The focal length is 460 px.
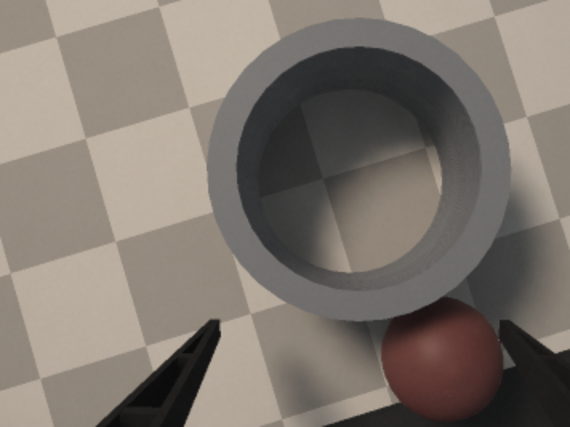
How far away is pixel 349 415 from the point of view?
0.187m

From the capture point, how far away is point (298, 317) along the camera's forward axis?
189 millimetres

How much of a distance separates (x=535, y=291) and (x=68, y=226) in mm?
194

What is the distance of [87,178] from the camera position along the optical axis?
0.646 ft

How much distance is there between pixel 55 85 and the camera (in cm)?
19.8

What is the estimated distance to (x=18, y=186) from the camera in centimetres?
19.9

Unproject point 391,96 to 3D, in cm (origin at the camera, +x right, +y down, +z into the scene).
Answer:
(4.4, -4.8, 18.3)

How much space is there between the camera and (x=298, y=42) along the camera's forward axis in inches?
5.58

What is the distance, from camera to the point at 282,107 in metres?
0.176

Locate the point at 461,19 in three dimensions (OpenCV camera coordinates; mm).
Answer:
(74, -81, 184)

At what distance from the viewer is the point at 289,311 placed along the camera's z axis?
18.9cm
